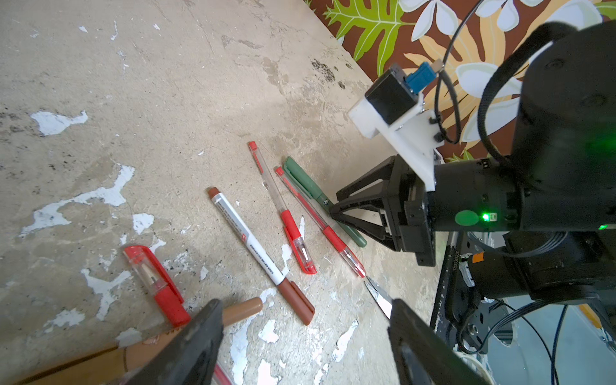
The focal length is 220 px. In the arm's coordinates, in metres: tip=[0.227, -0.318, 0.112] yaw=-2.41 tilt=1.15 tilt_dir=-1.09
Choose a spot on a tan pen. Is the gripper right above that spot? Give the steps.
Tan pen: at (239, 308)
Where the gripper would land: (243, 329)
Error right in the picture ≈ -0.010 m
Error up in the picture ≈ 0.011 m
Picture right, in the arm's axes = (cos(yaw), sin(yaw)) = (cos(-2.41), sin(-2.41)) = (-0.744, -0.668)
Picture up, in the arm's axes = (-sin(yaw), cos(yaw)) = (0.668, -0.744)
Move = error right × picture right + error up × picture up = -0.010 × (-0.744, -0.668) + 0.011 × (0.668, -0.744) = (0.015, -0.002) m
Target = tip + move = (0.227, -0.318) + (0.015, -0.002) = (0.242, -0.320) m
Length of the move = √(0.015² + (-0.002)²) = 0.015 m
Lined up (within 0.02 m)? 0.015 < 0.02, so yes
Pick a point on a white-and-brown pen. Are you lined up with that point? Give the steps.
White-and-brown pen: at (246, 233)
Where the gripper would land: (243, 329)
Error right in the picture ≈ -0.012 m
Error up in the picture ≈ 0.067 m
Picture right, in the arm's axes = (cos(yaw), sin(yaw)) = (cos(-2.41), sin(-2.41)) = (-0.744, -0.668)
Picture up, in the arm's axes = (-sin(yaw), cos(yaw)) = (0.668, -0.744)
Move = error right × picture right + error up × picture up = -0.012 × (-0.744, -0.668) + 0.067 × (0.668, -0.744) = (0.054, -0.042) m
Target = tip + move = (0.227, -0.318) + (0.054, -0.042) = (0.281, -0.360) m
Length of the move = √(0.054² + (-0.042)²) = 0.068 m
Lined up (within 0.02 m)? 0.068 ≥ 0.02, so no
